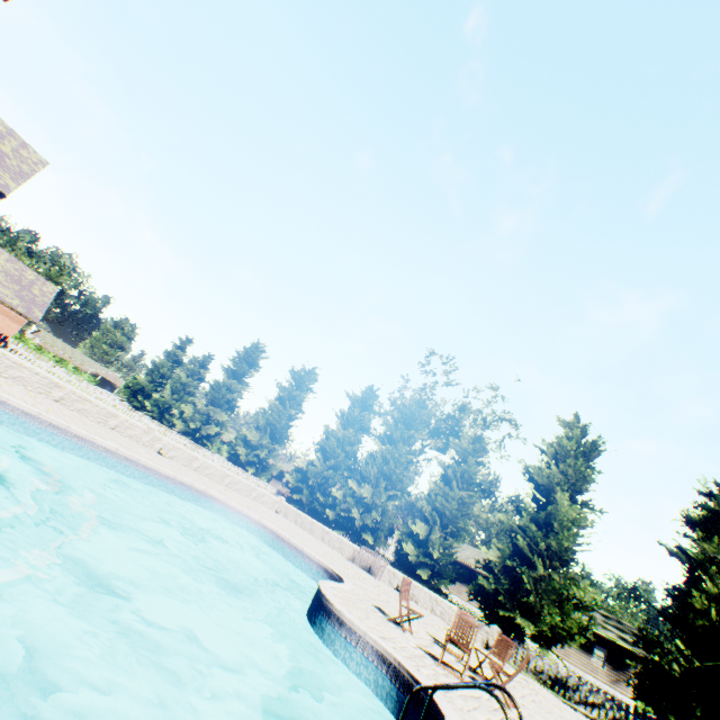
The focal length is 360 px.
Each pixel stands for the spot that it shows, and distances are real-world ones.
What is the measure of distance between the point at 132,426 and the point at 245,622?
10.4 m

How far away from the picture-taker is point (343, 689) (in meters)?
6.75

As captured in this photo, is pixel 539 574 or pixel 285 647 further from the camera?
pixel 539 574

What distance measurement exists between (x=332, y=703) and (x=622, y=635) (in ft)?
125

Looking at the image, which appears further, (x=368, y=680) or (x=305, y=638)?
(x=305, y=638)

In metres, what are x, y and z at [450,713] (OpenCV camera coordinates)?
(1.31, 5.10, 5.19)

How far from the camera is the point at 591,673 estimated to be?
99.6 ft

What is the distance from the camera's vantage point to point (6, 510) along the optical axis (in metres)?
8.17

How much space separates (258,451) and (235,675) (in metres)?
22.3

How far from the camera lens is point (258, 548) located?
15.1m

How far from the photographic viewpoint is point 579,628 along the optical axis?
16984 millimetres

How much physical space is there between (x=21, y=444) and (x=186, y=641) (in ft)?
23.5

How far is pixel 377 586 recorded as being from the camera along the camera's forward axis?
616 inches

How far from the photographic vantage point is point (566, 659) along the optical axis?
31.5m

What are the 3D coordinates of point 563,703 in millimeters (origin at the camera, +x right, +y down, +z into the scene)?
(7271, 12307, 12891)

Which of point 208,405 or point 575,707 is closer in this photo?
point 575,707

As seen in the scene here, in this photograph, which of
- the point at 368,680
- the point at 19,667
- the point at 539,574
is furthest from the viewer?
the point at 539,574

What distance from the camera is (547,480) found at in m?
20.4

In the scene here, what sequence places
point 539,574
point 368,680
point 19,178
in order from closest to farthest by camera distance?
point 368,680
point 539,574
point 19,178

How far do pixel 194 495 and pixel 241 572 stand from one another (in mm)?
3689

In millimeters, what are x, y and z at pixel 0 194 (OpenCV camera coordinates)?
(-18143, -8376, 18172)

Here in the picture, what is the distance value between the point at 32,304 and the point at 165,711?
142ft

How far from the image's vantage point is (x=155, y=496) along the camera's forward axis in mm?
13406
